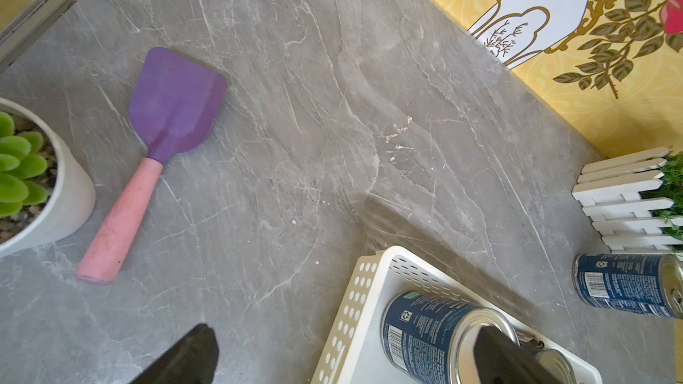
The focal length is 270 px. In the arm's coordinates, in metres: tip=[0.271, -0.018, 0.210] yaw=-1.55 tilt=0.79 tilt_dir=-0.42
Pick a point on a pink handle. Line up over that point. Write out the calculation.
Pink handle: pixel (101, 263)
Going straight down, the gripper lands at: (261, 282)
Gap right in the picture ≈ -0.125 m
Gap up in the picture ≈ 0.021 m
Picture right, in the arm's axes = (cos(yaw), sin(yaw)) = (cos(-1.55), sin(-1.55)) = (0.021, -1.000)
Picture up, in the arm's axes = (-sin(yaw), cos(yaw)) = (1.000, 0.021)
Move = gap right × picture right + gap up × picture up = -0.125 × (0.021, -1.000) + 0.021 × (1.000, 0.021) = (0.018, 0.125) m
Target = tip + move = (0.271, -0.018) + (0.018, 0.125) = (0.289, 0.107) m
Distance to move = √(0.018² + 0.125²) = 0.126 m
Lined up already (within 0.02 m)? 0.126 ≥ 0.02, so no
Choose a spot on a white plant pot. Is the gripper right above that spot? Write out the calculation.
White plant pot: pixel (68, 207)
Going straight down, the gripper lands at: (261, 282)
Gap right in the picture ≈ -0.138 m
Gap up in the picture ≈ 0.056 m
Picture right, in the arm's axes = (cos(yaw), sin(yaw)) = (cos(-1.55), sin(-1.55)) = (0.021, -1.000)
Picture up, in the arm's axes = (-sin(yaw), cos(yaw)) = (1.000, 0.021)
Move = gap right × picture right + gap up × picture up = -0.138 × (0.021, -1.000) + 0.056 × (1.000, 0.021) = (0.053, 0.139) m
Target = tip + move = (0.271, -0.018) + (0.053, 0.139) = (0.324, 0.121) m
Distance to move = √(0.053² + 0.139²) = 0.149 m
Lined up (within 0.02 m)? 0.149 ≥ 0.02, so no
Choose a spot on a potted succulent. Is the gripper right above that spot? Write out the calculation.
Potted succulent: pixel (19, 187)
Going straight down, the gripper lands at: (261, 282)
Gap right in the picture ≈ -0.144 m
Gap up in the picture ≈ 0.060 m
Picture right, in the arm's axes = (cos(yaw), sin(yaw)) = (cos(-1.55), sin(-1.55)) = (0.021, -1.000)
Picture up, in the arm's axes = (-sin(yaw), cos(yaw)) = (1.000, 0.021)
Move = gap right × picture right + gap up × picture up = -0.144 × (0.021, -1.000) + 0.060 × (1.000, 0.021) = (0.057, 0.145) m
Target = tip + move = (0.271, -0.018) + (0.057, 0.145) = (0.328, 0.127) m
Distance to move = √(0.057² + 0.145²) = 0.156 m
Lined up (within 0.02 m)? 0.156 ≥ 0.02, so no
